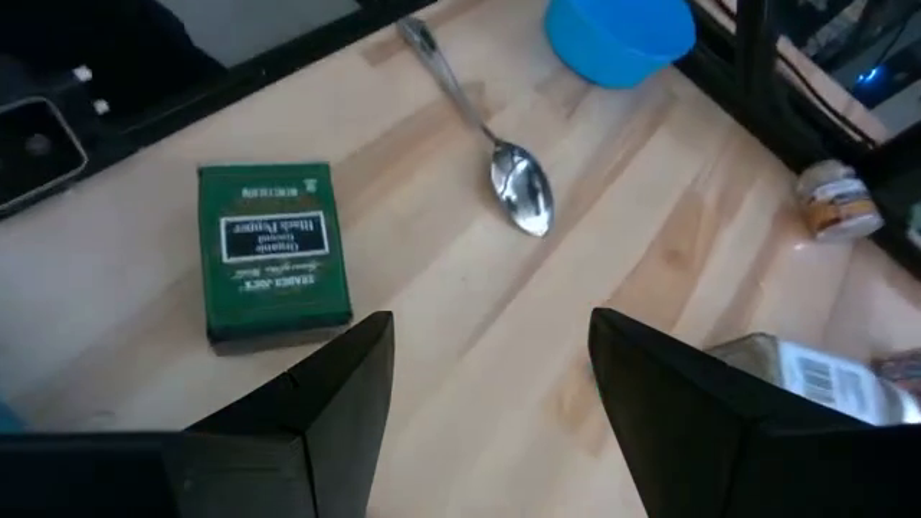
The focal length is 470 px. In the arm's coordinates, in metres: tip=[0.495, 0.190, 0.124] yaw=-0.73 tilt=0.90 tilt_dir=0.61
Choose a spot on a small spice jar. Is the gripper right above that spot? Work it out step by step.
Small spice jar: pixel (842, 216)
Going straight down, the gripper lands at: (403, 426)
Error right in the image ≈ 0.322 m
Error up in the image ≈ 0.163 m
Image right, in the arm's axes = (cos(yaw), sin(yaw)) = (cos(-0.73), sin(-0.73)) = (0.745, -0.667)
Image up, in the arm's axes = (-sin(yaw), cos(yaw)) = (0.667, 0.745)
Move = error right × image right + error up × image up = 0.322 × (0.745, -0.667) + 0.163 × (0.667, 0.745) = (0.349, -0.093) m
Target = tip + move = (0.495, 0.190) + (0.349, -0.093) = (0.844, 0.097) m
Length of the move = √(0.349² + (-0.093)²) = 0.361 m
Lined up (within 0.02 m)? 0.361 ≥ 0.02, so no
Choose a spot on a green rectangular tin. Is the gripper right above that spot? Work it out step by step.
Green rectangular tin: pixel (274, 264)
Going straight down, the gripper lands at: (403, 426)
Error right in the image ≈ -0.066 m
Error up in the image ≈ 0.056 m
Image right, in the arm's axes = (cos(yaw), sin(yaw)) = (cos(-0.73), sin(-0.73)) = (0.745, -0.667)
Image up, in the arm's axes = (-sin(yaw), cos(yaw)) = (0.667, 0.745)
Move = error right × image right + error up × image up = -0.066 × (0.745, -0.667) + 0.056 × (0.667, 0.745) = (-0.012, 0.086) m
Target = tip + move = (0.495, 0.190) + (-0.012, 0.086) = (0.483, 0.276) m
Length of the move = √((-0.012)² + 0.086²) = 0.087 m
Lined up (within 0.02 m)? 0.087 ≥ 0.02, so no
